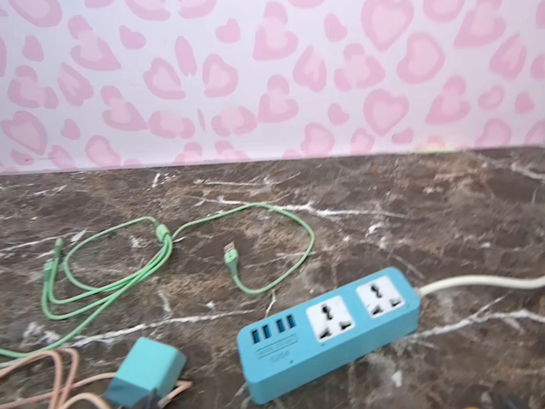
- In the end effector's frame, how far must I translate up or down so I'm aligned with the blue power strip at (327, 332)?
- down 0.148 meters
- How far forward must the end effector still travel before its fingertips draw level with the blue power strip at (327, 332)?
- approx. 0.145 meters
